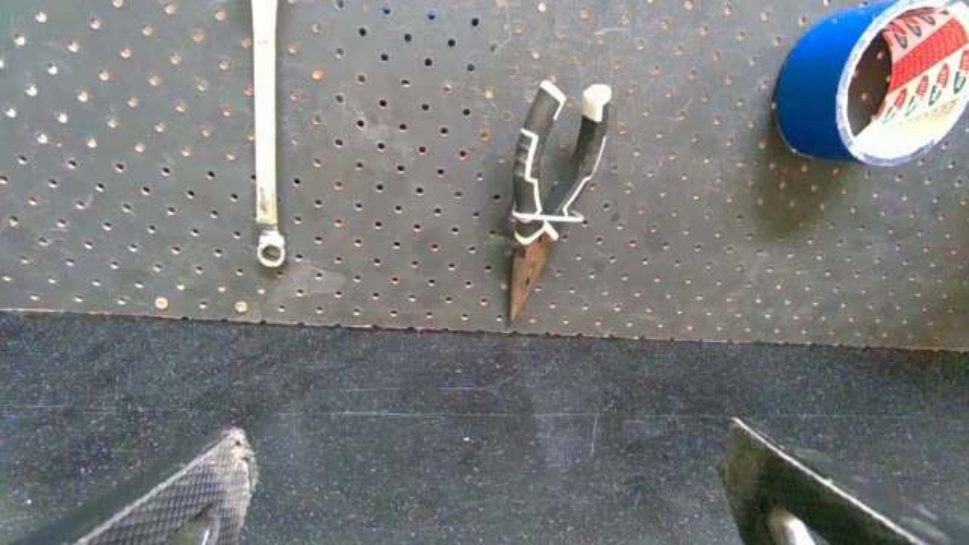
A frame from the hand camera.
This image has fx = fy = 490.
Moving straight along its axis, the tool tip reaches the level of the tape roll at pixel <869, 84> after 29.7 cm.
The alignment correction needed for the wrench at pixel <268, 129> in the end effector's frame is 13.9 cm left and 2.0 cm up.
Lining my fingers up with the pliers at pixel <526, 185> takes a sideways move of 1.7 cm right.
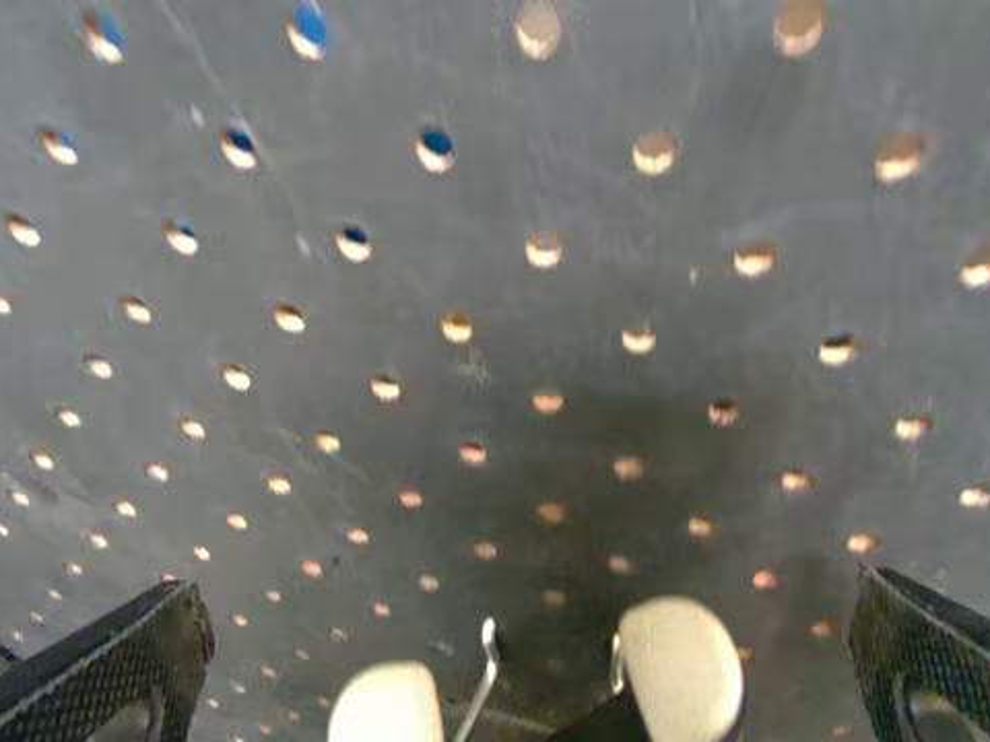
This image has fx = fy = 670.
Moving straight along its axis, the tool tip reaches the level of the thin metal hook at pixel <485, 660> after 4.0 cm.
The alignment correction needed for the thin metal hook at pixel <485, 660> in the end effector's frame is 0.8 cm left and 5.7 cm down.
